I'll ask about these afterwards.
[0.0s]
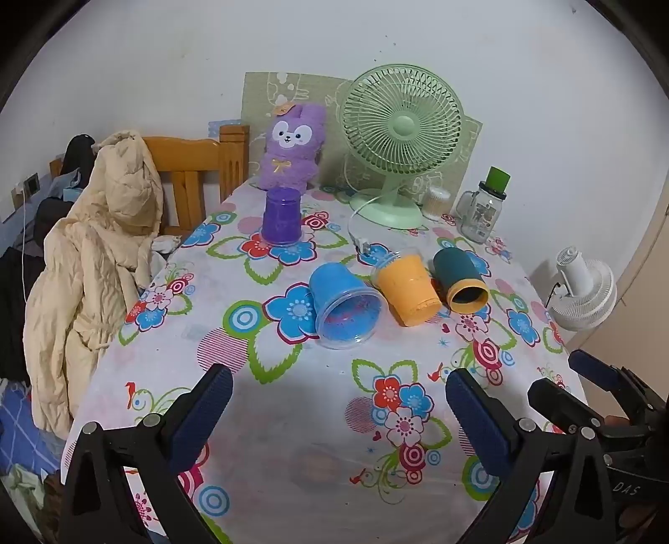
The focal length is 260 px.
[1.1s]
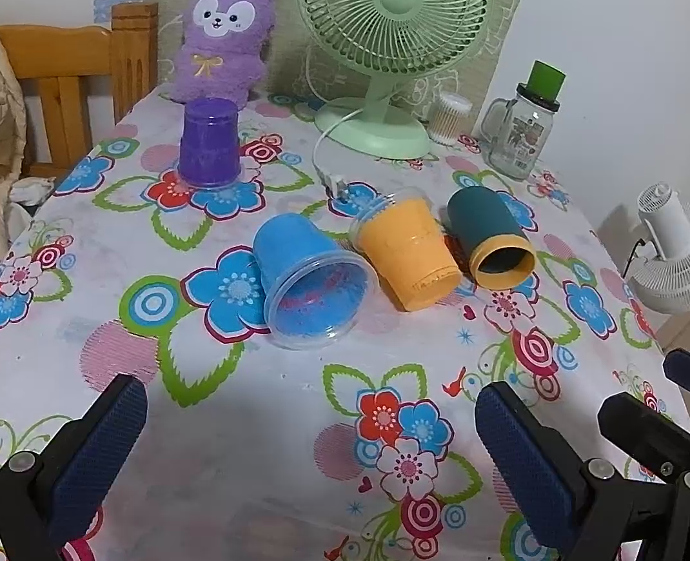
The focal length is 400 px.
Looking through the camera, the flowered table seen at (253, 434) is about 221 mm away.
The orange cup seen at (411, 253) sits 296 mm from the camera.
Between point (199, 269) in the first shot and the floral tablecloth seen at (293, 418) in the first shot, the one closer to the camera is the floral tablecloth seen at (293, 418) in the first shot.
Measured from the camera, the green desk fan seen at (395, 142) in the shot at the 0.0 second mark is 365 mm away.
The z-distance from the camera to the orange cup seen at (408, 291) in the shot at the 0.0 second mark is 295 mm.
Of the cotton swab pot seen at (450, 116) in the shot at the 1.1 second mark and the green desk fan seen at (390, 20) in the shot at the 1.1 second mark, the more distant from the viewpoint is the cotton swab pot.
